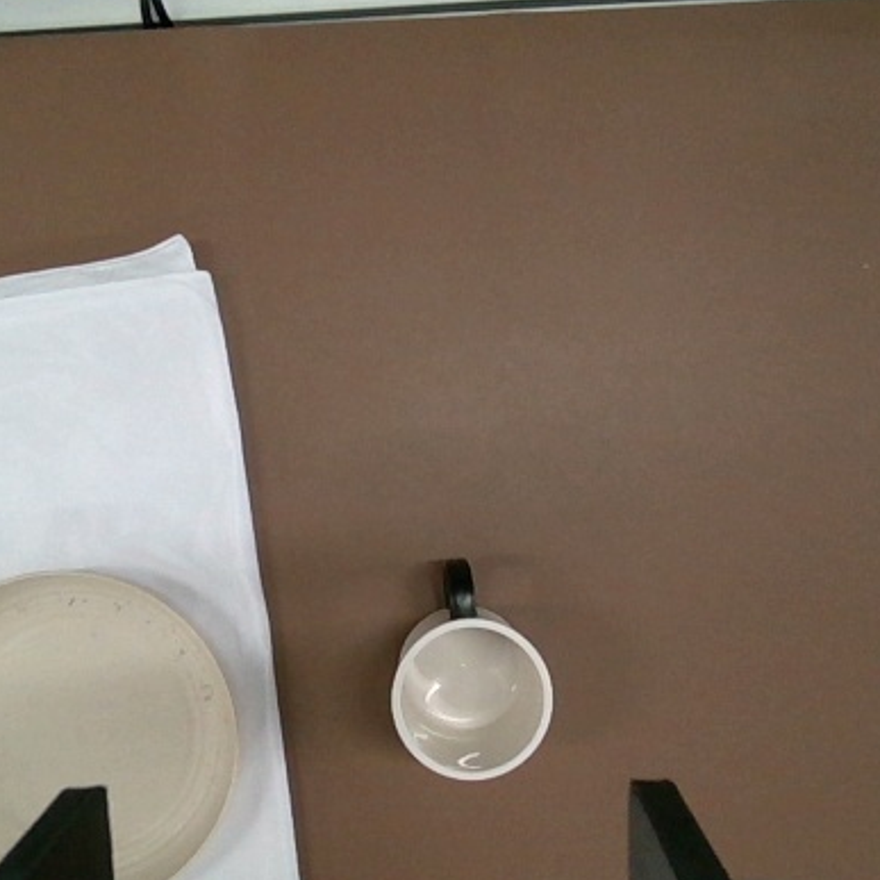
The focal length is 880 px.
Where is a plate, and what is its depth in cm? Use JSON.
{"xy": [62, 733], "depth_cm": 58.3}
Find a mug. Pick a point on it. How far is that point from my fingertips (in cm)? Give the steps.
Where the fingertips would meet: at (370, 799), depth ≈ 16.4 cm
Mug: at (474, 699), depth ≈ 60.0 cm
Ahead = object depth − fingertip depth = 60.0 − 16.4 = 43.6 cm
Right of the fingertips ≈ 4.2 cm
Down from the fingertips ≈ 9.1 cm
Distance = √(ahead² + right² + down²) = √(43.6² + 4.2² + 9.1²) = 44.7 cm
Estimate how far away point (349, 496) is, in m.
0.600
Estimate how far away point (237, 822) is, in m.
0.592
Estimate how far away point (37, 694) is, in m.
0.583
